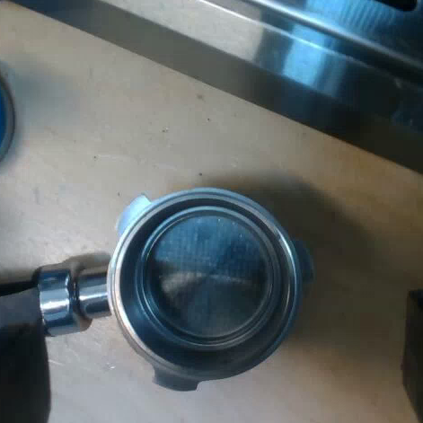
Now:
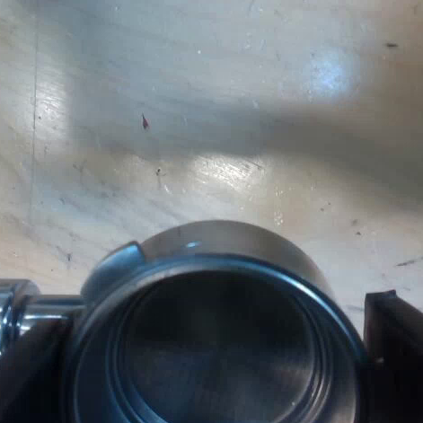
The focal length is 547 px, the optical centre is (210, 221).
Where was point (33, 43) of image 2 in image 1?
out of view
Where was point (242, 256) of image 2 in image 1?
moved
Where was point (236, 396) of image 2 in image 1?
out of view
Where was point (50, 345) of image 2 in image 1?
on the gripper
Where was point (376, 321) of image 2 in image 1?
on the gripper
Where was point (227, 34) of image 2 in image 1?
hidden
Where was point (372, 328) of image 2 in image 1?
on the gripper
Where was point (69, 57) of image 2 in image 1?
out of view
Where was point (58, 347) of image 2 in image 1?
on the gripper
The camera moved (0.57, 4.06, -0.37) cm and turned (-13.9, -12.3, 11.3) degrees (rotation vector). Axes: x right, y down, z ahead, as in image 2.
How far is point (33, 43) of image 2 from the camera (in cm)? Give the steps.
In image 1: out of view, so can't triangulate
Estimated depth ≈ 24.2 cm
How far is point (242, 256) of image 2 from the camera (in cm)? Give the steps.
In image 1: it moved, so can't triangulate
Estimated depth ≈ 10.0 cm
